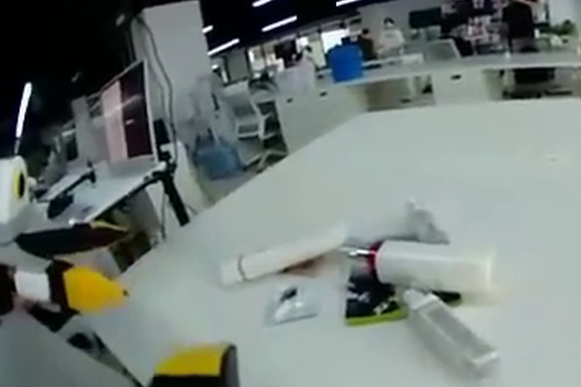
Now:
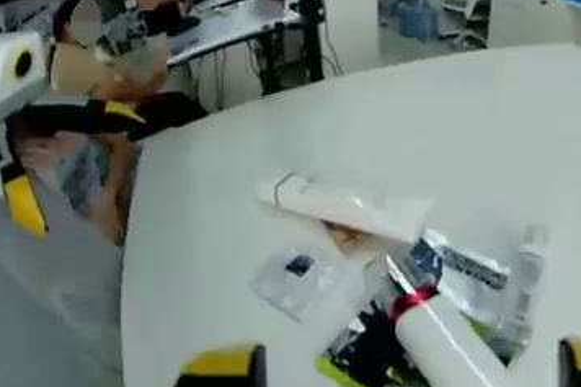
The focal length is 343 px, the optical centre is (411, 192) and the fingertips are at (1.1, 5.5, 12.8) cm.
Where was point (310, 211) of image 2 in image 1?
[271, 267]
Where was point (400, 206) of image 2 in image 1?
[329, 231]
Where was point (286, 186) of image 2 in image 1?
[247, 259]
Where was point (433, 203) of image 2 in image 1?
[343, 229]
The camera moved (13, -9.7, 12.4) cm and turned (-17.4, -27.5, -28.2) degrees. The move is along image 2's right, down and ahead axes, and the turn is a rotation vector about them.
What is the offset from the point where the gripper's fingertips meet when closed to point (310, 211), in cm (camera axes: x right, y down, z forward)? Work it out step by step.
Same point in image 1: (271, 267)
Lens distortion: too large to triangulate
Depth ≈ 32.1 cm
Right of the camera ≈ -9.7 cm
Down from the camera ≈ 1.8 cm
Offset = (right, down, depth) − fingertips = (-9.7, 1.8, 32.1) − (1.1, 5.5, 12.8) = (-10.8, -3.7, 19.3) cm
Between the fingers? no
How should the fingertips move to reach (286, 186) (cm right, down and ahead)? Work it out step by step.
Same point in image 1: (247, 259)
Lens distortion: too large to triangulate
Depth ≈ 32.7 cm
Right of the camera ≈ -12.5 cm
Down from the camera ≈ -0.5 cm
Offset = (right, down, depth) − fingertips = (-12.5, -0.5, 32.7) − (1.1, 5.5, 12.8) = (-13.6, -6.0, 19.9) cm
Between the fingers? no
